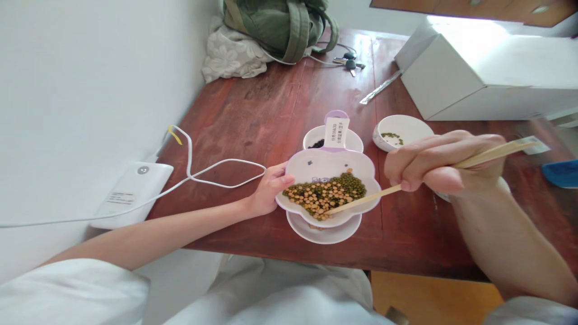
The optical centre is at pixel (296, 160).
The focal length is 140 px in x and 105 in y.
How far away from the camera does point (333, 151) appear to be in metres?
0.187

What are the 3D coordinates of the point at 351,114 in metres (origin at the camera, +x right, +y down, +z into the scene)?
(0.150, -0.165, 0.389)

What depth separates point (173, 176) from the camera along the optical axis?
0.964 feet

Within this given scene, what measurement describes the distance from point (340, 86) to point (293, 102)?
0.543 feet

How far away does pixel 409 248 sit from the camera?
26.3cm

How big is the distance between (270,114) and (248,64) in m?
0.214

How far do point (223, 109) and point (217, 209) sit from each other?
1.033ft

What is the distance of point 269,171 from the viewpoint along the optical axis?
8.83 inches

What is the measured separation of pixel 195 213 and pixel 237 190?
0.082 metres

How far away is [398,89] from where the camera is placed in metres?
0.432

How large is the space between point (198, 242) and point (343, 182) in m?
0.289

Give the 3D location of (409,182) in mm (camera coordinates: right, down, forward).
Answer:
(102, 28, 130)

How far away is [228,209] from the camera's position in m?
0.224

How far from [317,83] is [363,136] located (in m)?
0.255

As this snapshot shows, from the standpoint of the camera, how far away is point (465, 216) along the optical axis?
19.1 cm

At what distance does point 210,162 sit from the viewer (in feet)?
1.011

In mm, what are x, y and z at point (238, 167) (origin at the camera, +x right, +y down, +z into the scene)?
(-124, 20, 306)

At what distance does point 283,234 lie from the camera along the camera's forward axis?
10.34 inches
